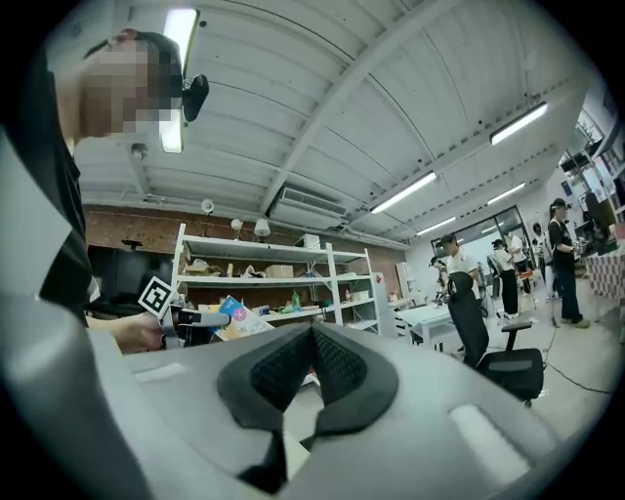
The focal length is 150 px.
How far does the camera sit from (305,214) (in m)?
2.478

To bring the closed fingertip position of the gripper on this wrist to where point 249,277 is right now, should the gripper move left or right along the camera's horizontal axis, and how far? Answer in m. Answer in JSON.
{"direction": "left", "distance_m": 0.730}

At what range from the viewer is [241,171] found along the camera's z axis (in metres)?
1.794

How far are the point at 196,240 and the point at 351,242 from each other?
10.799ft

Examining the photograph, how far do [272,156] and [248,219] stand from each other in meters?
1.101

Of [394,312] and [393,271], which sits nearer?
[394,312]

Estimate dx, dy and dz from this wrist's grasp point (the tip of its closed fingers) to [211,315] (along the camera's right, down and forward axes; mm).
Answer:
(-201, 82, 146)

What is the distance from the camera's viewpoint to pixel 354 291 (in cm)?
298.8

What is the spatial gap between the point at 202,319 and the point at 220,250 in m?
1.725

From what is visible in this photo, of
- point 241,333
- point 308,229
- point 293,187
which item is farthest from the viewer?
point 308,229

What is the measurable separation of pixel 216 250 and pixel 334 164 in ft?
6.473

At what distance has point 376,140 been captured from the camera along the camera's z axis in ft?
5.024

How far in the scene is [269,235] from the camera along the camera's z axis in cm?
253.2

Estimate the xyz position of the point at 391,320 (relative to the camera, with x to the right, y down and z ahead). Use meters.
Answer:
(1.689, 1.520, 2.760)

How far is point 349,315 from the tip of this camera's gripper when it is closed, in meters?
3.184

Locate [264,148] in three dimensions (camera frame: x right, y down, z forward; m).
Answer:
(-0.589, -1.236, 1.532)

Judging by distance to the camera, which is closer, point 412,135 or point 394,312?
point 412,135

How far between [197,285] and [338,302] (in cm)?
194.6

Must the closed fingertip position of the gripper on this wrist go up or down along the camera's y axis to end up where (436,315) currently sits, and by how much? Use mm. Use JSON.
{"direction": "down", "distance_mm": 647}

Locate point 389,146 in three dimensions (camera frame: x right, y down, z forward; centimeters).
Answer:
(104.0, -140.5, 161.7)

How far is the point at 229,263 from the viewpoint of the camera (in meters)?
1.956

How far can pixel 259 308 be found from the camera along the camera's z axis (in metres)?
1.568

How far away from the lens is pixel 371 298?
2.528 metres

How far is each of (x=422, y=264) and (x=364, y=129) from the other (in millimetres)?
5109

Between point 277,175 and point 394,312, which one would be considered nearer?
point 277,175

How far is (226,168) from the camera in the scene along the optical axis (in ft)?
5.513

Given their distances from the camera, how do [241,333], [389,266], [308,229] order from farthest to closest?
1. [389,266]
2. [308,229]
3. [241,333]
